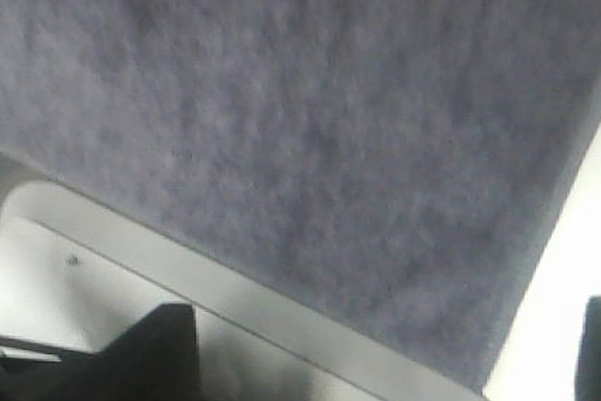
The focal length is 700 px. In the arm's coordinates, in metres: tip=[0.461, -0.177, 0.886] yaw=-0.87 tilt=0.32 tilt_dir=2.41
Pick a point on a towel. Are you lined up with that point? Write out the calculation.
Towel: pixel (287, 65)
Going straight down, the gripper lands at: (504, 105)
Offset right in the picture: about -0.082 m
Offset up in the picture: about 0.007 m
Picture right, in the arm's axes = (cos(yaw), sin(yaw)) = (cos(-0.87), sin(-0.87)) = (0.645, -0.764)
Picture up, in the arm's axes = (-sin(yaw), cos(yaw)) = (0.764, 0.645)
Move = offset right * picture right + offset up * picture up = -0.082 * (0.645, -0.764) + 0.007 * (0.764, 0.645) = (-0.048, 0.067) m
New position = tip + move = (0.461, -0.177) + (-0.048, 0.067) = (0.413, -0.110) m
Length of the move = sqrt((-0.048)^2 + 0.067^2) = 0.082 m
Lined up (within 0.02 m)? 0.082 >= 0.02, so no
